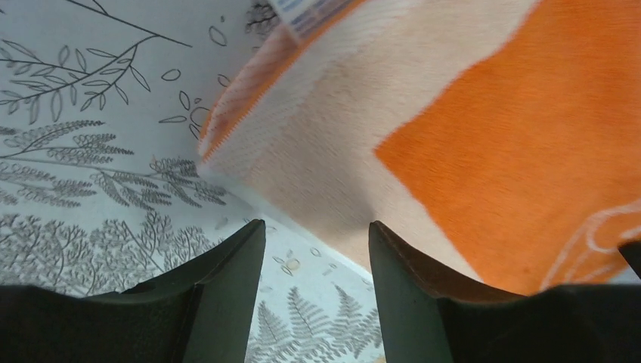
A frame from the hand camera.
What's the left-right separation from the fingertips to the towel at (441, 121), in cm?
right: 5.7
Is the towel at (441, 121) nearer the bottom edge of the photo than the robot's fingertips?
no
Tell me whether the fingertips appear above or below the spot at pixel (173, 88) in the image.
below
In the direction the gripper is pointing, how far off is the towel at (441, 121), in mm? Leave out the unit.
37
